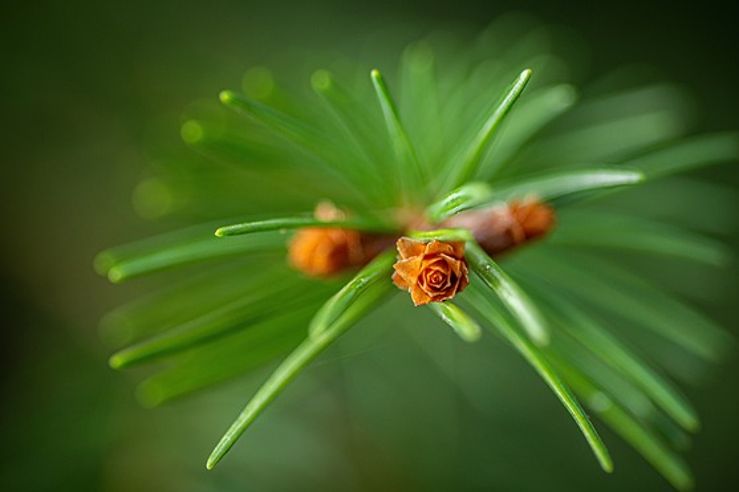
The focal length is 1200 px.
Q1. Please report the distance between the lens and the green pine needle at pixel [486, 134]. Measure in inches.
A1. 3.9 in.

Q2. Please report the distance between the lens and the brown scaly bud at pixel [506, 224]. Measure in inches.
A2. 4.2 in.

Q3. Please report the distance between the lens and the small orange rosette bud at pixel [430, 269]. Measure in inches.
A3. 3.7 in.

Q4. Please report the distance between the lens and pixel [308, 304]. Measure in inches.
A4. 4.6 in.

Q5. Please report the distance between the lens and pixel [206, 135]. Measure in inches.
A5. 4.5 in.

